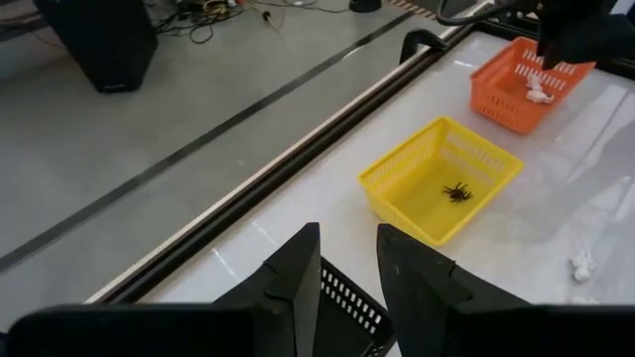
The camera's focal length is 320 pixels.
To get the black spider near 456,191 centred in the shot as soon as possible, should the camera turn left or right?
right
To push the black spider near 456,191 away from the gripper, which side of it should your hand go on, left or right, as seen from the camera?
left
